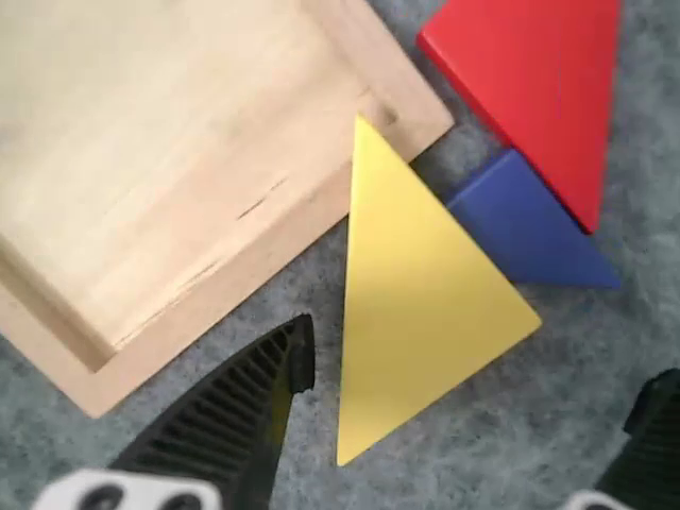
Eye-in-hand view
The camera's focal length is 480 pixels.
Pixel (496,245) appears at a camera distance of 12.9 centimeters.
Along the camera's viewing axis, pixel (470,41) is 12.3 centimeters out.
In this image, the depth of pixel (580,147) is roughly 12.8 centimeters.
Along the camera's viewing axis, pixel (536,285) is 14.1 centimeters out.
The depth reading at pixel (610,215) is 13.8 centimeters.
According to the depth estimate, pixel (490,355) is 12.2 centimeters from the camera.
